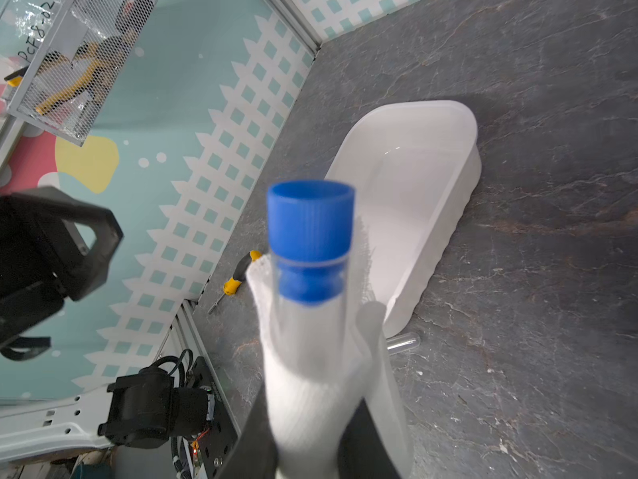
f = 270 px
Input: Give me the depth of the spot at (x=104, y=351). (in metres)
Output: Approximately 0.612m.
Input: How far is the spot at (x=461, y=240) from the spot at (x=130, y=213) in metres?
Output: About 0.639m, straight-line.
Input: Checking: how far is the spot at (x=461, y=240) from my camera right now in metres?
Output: Roughly 0.283m from the viewpoint.
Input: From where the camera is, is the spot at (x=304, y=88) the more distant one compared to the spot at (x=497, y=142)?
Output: Yes
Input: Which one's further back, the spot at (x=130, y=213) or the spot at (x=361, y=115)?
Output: The spot at (x=130, y=213) is the more distant one.
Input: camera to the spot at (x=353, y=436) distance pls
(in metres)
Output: Estimated at 0.065m.
